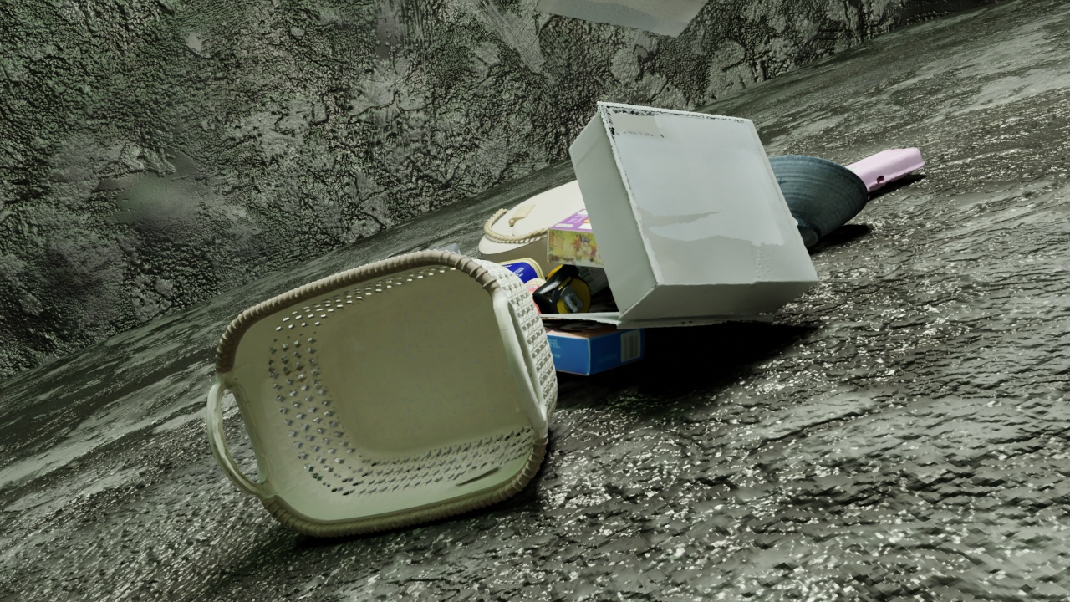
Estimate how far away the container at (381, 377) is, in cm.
57.8
